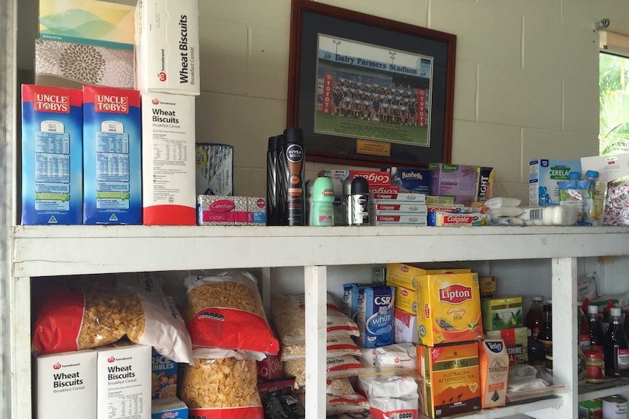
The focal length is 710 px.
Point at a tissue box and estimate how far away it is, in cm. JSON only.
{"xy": [82, 65], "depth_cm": 155.9}
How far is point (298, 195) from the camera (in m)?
1.705
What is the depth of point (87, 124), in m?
1.484
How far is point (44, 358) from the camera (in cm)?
143.7
